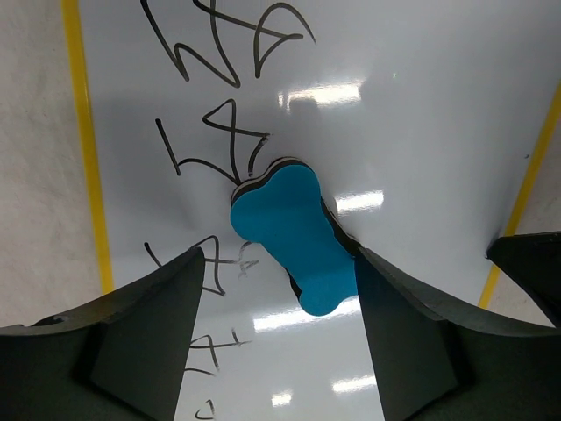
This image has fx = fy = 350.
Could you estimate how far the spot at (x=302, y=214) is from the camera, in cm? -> The depth is 13.7cm.
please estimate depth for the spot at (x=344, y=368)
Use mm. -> Close to 209mm.
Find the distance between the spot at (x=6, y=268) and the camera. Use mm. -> Somewhere near 162mm.
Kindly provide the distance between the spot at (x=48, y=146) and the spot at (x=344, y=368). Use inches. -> 7.6in
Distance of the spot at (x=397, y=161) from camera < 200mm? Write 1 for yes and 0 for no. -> 1
